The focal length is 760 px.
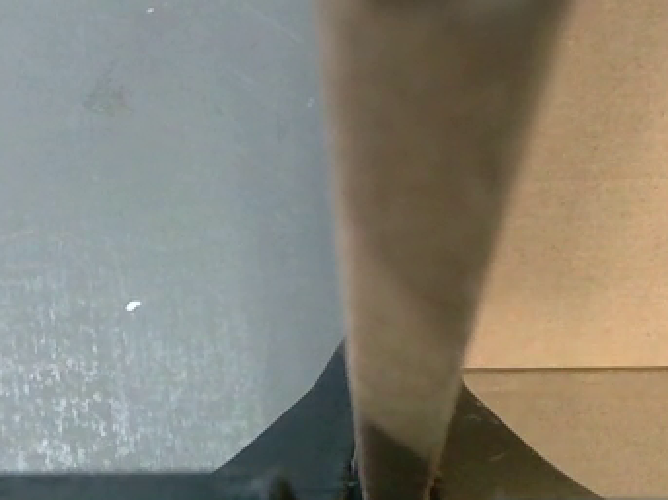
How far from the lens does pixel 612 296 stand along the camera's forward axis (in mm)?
178

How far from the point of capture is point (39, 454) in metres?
0.204

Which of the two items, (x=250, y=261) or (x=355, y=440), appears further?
(x=250, y=261)

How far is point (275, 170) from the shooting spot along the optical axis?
20.1 cm

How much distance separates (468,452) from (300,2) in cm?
14.9

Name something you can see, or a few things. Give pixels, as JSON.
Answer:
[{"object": "upright wall", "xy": [421, 166]}]

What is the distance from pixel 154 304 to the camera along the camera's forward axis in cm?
20.3

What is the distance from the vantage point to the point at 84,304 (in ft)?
0.671

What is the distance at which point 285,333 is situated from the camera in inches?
7.86

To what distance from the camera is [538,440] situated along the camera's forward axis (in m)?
0.191

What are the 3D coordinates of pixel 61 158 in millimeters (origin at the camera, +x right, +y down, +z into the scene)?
(-72, -24, 206)

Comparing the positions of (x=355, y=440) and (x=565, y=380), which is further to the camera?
(x=565, y=380)

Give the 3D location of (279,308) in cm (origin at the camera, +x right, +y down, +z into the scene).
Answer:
(-1.4, 1.5, 20.0)

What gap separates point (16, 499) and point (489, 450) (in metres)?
0.060

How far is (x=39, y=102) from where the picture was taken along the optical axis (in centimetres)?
20.7

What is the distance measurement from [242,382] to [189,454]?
2.3 cm

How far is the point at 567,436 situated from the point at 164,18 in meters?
0.152
